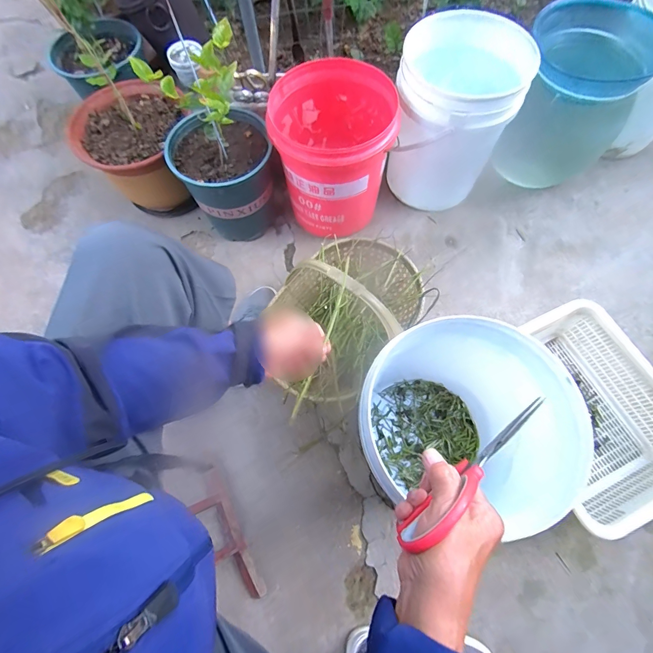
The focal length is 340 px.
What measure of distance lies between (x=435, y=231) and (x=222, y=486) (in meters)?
0.895

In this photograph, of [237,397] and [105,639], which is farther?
[237,397]

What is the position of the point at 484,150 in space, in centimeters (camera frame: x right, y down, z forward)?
(40.6, -45.0, 88.4)

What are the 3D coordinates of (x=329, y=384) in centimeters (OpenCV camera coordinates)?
(0.7, 13.0, 76.9)

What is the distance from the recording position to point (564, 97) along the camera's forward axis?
2.854 feet

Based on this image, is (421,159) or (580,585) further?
(421,159)

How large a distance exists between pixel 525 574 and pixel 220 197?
108.8cm

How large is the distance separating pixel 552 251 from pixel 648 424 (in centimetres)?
49.7

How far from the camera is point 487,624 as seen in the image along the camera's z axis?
2.282 ft

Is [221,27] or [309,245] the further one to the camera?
[309,245]

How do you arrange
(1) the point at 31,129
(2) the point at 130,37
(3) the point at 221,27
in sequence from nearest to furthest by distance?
(3) the point at 221,27 < (2) the point at 130,37 < (1) the point at 31,129

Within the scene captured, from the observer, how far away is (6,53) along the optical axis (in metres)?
1.414

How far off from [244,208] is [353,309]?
406 millimetres

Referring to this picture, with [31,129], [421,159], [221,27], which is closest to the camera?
[221,27]

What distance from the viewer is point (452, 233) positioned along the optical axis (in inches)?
40.70

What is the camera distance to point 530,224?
3.355 feet

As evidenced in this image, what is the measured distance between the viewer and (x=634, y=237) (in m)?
1.029

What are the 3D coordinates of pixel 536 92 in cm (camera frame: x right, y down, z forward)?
(53.6, -59.9, 88.2)

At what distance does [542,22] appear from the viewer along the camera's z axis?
86.4 cm

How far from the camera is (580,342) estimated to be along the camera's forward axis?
2.868ft

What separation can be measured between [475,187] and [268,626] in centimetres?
120.7

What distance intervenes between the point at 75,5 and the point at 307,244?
2.935ft

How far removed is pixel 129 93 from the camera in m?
0.988
